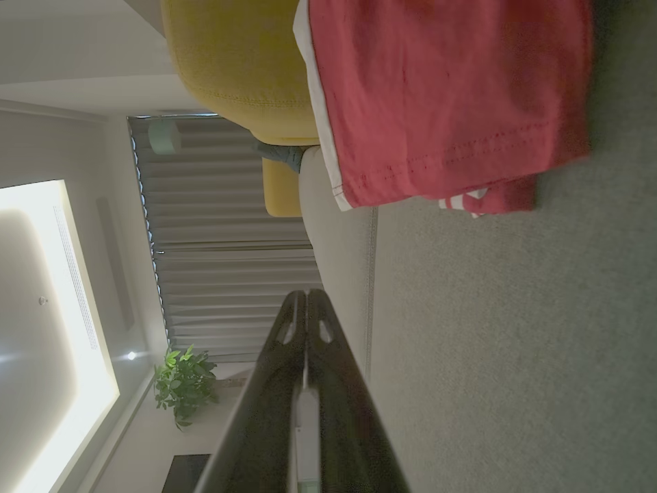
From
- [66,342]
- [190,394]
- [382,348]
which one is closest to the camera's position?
[382,348]

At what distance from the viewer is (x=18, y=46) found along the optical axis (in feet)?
5.11

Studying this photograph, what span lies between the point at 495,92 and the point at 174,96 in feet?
8.66

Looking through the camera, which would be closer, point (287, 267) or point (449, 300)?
point (449, 300)

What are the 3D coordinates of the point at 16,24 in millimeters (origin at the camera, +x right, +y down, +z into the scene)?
(-1506, -1083, 1531)

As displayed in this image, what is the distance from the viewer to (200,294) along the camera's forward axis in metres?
4.05

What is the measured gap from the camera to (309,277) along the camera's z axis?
13.604ft

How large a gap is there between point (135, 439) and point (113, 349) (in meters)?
0.96

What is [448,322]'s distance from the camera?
9.19 inches

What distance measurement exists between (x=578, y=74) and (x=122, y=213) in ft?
14.05

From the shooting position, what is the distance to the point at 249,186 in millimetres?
3822

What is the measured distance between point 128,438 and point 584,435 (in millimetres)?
4031

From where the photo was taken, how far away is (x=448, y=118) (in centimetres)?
14.7

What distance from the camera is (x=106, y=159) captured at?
3.46m

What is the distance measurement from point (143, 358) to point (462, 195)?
15.698ft

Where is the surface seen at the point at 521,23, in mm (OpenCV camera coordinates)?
(65, -75, 122)

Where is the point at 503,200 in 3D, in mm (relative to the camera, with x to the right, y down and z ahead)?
(78, -20, 158)

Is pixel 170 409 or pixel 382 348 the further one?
pixel 170 409

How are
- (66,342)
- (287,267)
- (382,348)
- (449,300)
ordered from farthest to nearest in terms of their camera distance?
(287,267) > (66,342) > (382,348) > (449,300)

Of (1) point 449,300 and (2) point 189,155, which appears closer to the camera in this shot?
(1) point 449,300

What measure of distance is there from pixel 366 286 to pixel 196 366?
342.2 cm

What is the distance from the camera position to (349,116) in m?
0.20

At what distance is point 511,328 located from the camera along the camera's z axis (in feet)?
0.57
